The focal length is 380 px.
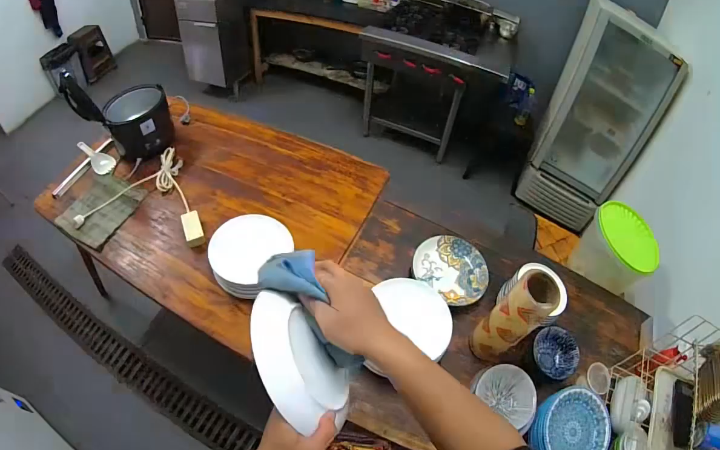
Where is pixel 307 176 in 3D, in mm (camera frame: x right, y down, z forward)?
(-182, -172, 1308)

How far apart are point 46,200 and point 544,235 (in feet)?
6.491

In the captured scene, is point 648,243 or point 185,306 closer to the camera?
point 185,306

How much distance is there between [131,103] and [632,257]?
1.872m

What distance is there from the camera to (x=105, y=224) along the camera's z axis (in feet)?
3.333

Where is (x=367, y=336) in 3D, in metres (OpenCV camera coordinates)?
(0.011, 0.131, 0.430)

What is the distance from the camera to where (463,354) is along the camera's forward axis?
36.43 inches

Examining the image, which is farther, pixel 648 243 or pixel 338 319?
pixel 648 243

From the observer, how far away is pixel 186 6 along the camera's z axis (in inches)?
79.88

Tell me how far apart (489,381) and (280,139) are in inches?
43.69

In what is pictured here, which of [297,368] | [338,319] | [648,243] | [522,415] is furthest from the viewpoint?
[648,243]

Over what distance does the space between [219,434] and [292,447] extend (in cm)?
127.3

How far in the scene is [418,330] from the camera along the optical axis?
31.81 inches

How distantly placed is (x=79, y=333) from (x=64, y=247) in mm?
569

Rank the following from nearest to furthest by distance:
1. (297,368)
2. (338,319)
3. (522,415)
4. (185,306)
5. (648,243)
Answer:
(297,368) → (338,319) → (522,415) → (185,306) → (648,243)

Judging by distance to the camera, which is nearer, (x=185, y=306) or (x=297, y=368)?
(x=297, y=368)

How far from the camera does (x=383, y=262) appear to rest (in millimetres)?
1077

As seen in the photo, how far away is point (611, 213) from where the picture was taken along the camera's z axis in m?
1.130

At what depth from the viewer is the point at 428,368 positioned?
41.5 cm

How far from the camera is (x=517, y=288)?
72.5cm

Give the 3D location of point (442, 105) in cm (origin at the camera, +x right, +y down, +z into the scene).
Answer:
(54.5, -76.8, 229.2)

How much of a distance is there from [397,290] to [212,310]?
48.1 cm

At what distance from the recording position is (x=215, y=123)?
1.440m
